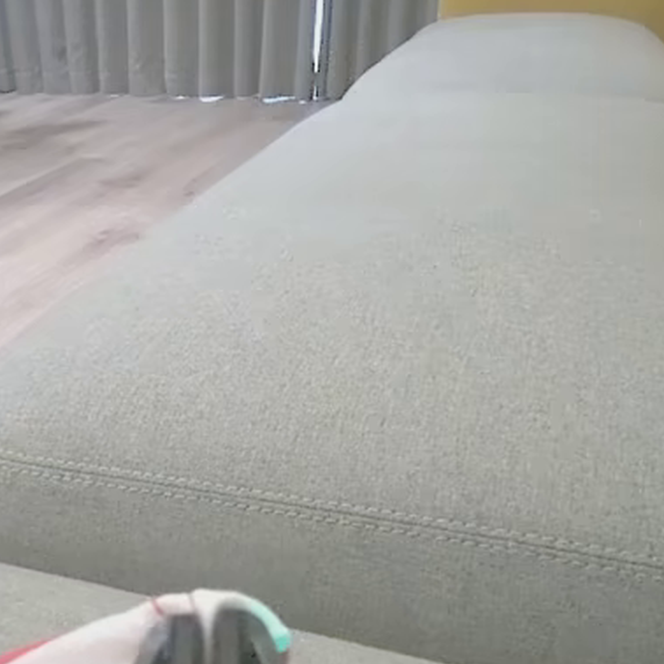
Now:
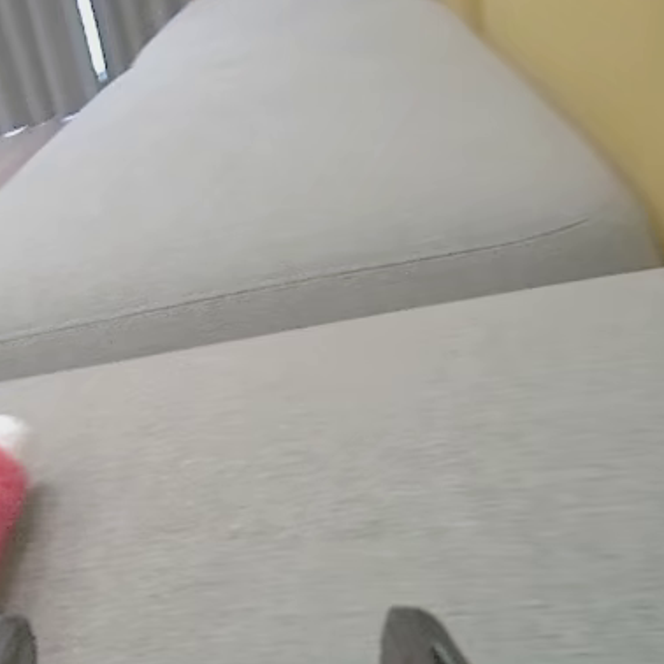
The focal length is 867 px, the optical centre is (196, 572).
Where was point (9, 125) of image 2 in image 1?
[207, 90]
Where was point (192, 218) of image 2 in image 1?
[372, 388]
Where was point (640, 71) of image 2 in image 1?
out of view
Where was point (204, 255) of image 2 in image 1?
[373, 454]
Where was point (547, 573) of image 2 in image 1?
out of view
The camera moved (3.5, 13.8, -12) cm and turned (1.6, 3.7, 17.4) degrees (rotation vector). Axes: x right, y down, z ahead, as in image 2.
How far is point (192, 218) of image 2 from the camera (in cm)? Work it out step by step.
In image 1: (372, 388)
Lens distortion: small
Corrected for the turn = (372, 388) rotated by (-1.6, -3.7, -17.4) degrees = (256, 379)
Parallax in y = 379 − 218 = 161 px
Pixels from centre = 379 − 572 = -193 px
Depth = (focal length × move down − pixels from centre × move ahead) / parallax = (867 × 13.8 − (-193) × (-12)) / 161 = (11964.6 − 2316) / 161 = 9648.6 / 161 = 59.9 cm
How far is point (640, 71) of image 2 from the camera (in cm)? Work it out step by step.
In image 1: out of view, so can't triangulate
Estimated depth ≈ 55.9 cm
